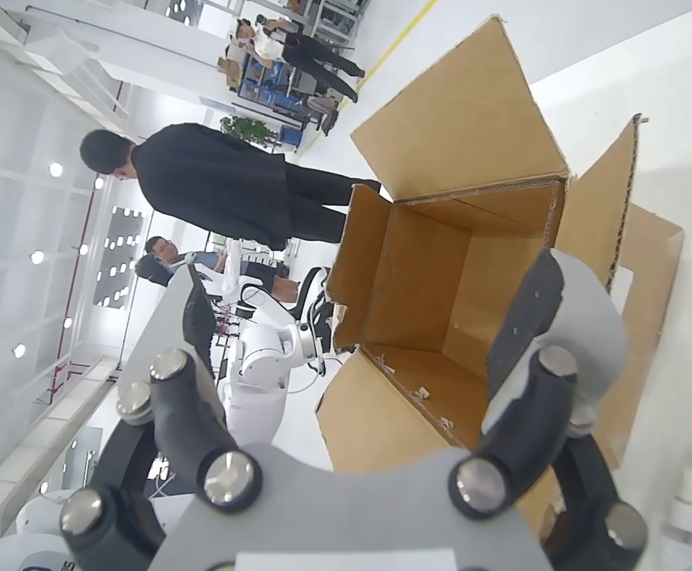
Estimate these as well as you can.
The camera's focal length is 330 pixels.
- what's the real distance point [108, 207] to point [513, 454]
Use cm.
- 746.2 centimeters
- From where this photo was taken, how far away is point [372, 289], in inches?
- 21.2 inches
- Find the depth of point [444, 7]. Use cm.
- 208.2 centimeters
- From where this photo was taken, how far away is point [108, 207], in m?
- 5.963 meters
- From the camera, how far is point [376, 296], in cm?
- 54.3 centimeters
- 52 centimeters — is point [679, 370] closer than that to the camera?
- yes
